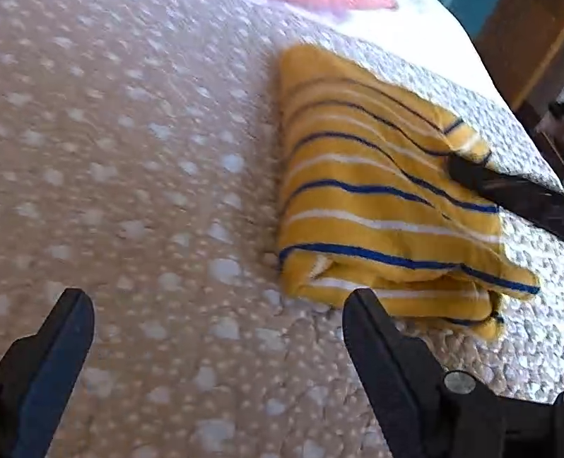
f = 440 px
How much greater is the camera distance to point 266,85 than to point 13,37, in centimeters? Roughly is fine. Reply in plain English.
Close to 11 cm.
Between point 233,181 and point 447,242, which is at greater depth? Reply in plain English.
Farther: point 233,181
distance camera point 67,36
Use centimeters. Roughly is fine. Reply in plain English.
34 cm, roughly.
what is distance of point 237,96 to the camera
Use centimeters. Roughly is fine. Reply in plain English.
39 cm, roughly.
camera to point 209,62 distance pls
Use centimeters. Roughly is fine. Reply in plain English.
Depth: 41 cm.
Checking: how far is point 233,181 from point 266,85, in centimeters? Roughly is fine. Reply in plain English.
About 15 cm.
What's the straight distance from point 13,37 over to point 447,242, in centimeters? Roughly is fine. Reply in plain English.
Looks like 40 cm.
